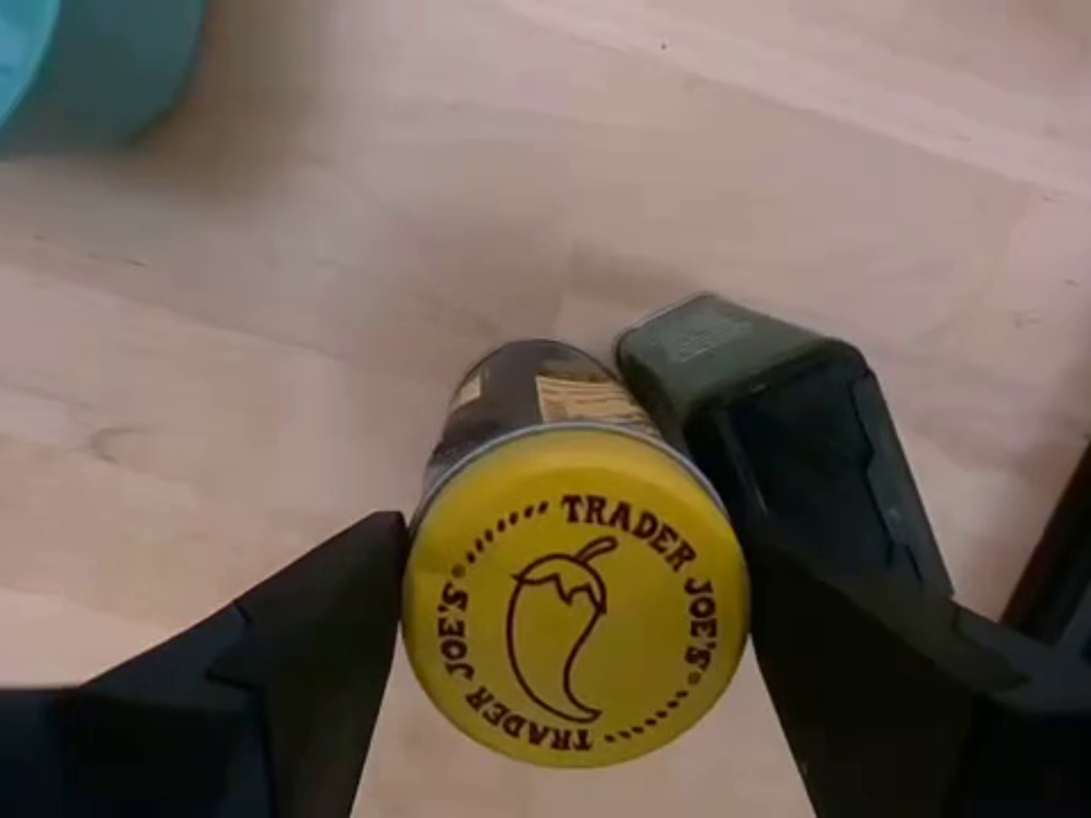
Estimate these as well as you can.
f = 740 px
The camera depth at the yellow lid is 3.7 in.
For the yellow lid, the width is 1.7 in.
